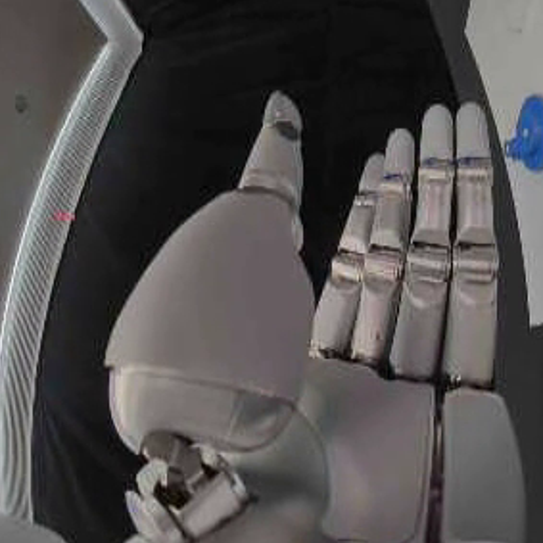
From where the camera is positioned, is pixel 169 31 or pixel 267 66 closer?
pixel 267 66

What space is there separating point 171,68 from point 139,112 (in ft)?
0.90

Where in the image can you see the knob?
(536, 135)

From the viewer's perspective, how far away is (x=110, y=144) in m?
1.32

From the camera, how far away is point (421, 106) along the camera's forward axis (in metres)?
0.65

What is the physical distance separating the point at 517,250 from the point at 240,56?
120.3 centimetres

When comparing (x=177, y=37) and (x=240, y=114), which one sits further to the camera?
(x=177, y=37)

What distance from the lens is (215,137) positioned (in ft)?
3.22

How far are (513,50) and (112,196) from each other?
4.920ft

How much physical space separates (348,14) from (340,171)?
24.70 inches

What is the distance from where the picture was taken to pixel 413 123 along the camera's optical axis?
0.67 meters

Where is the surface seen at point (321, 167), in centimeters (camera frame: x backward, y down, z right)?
(-77.6, -25.6, 15.4)

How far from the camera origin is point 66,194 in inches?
50.20

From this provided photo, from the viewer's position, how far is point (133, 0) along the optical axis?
127.1 centimetres

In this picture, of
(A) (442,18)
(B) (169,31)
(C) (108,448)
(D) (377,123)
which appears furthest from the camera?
(B) (169,31)

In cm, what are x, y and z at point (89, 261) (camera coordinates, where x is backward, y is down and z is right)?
(-117.6, -0.3, -92.6)

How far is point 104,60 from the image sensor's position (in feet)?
4.16

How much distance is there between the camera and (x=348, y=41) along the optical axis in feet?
2.67
